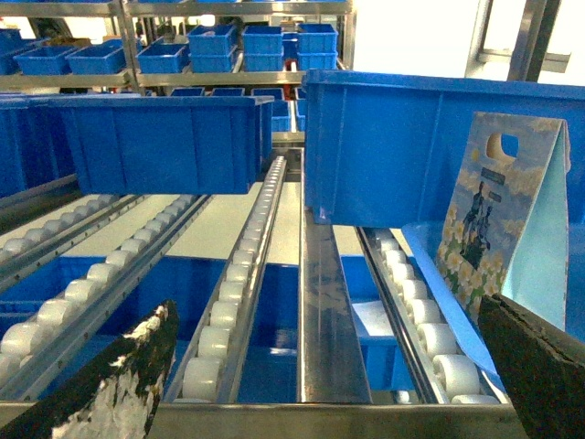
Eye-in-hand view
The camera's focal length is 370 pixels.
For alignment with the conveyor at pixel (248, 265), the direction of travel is left.
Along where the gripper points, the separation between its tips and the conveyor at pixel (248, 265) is 25.3 cm.
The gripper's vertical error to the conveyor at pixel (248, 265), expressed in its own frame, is 17.3 cm down.
